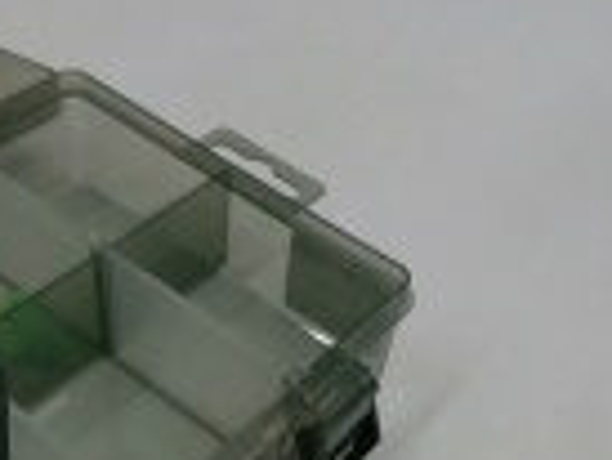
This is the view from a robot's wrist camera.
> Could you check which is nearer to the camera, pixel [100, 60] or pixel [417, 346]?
pixel [417, 346]
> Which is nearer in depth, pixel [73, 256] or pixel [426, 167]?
pixel [73, 256]
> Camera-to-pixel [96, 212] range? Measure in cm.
around 31.8 centimetres
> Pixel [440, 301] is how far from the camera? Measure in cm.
around 30.6 centimetres
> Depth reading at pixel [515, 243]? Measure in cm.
around 33.0 centimetres
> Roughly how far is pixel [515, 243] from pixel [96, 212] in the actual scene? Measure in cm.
around 13.9 centimetres
